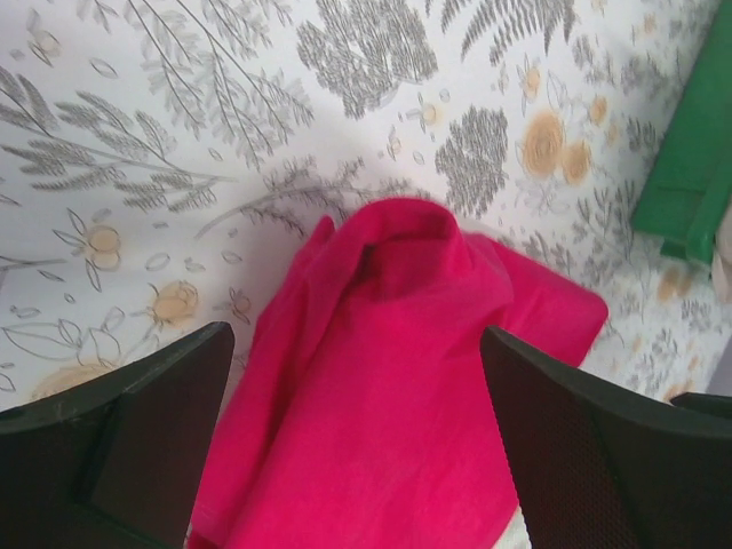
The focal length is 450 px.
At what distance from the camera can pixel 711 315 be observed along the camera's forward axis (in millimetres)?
528

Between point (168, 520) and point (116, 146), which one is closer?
point (168, 520)

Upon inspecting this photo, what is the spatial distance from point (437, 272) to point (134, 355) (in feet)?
0.431

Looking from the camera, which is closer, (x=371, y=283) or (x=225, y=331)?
(x=225, y=331)

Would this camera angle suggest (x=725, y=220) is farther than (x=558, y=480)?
Yes

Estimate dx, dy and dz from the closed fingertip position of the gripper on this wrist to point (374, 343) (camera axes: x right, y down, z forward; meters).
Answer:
(0.009, 0.011, 0.049)

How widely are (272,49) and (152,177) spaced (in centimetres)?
7.1

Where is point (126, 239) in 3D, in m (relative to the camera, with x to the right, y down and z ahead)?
(-0.090, -0.015, 0.175)

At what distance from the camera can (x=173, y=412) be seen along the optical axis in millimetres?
104

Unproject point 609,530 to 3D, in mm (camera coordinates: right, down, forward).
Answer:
(43, 42, 75)

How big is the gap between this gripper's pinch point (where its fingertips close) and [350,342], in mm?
44

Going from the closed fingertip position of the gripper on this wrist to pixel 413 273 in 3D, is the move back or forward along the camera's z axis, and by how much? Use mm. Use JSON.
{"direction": "forward", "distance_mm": 25}

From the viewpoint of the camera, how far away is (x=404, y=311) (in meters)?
0.194

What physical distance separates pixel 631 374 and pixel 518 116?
0.335 meters

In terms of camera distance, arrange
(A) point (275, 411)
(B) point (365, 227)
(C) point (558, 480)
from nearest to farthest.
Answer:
(C) point (558, 480) → (B) point (365, 227) → (A) point (275, 411)

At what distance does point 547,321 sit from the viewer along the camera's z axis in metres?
0.272

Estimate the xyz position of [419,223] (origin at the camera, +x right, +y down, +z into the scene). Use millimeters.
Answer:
(23, -20, 167)

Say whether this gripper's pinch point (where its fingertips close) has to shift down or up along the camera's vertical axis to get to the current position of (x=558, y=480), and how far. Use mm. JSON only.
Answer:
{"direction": "down", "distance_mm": 24}

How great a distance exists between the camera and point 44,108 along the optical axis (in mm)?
149

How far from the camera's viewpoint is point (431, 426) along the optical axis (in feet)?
0.825

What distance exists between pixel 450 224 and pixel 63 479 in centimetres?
13.3

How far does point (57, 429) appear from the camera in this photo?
0.065 meters

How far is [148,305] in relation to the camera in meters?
0.187

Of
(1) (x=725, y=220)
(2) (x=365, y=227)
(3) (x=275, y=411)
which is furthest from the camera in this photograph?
(1) (x=725, y=220)

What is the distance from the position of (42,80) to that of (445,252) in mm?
148

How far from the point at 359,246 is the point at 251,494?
0.123 metres

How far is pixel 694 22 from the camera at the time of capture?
0.330 m
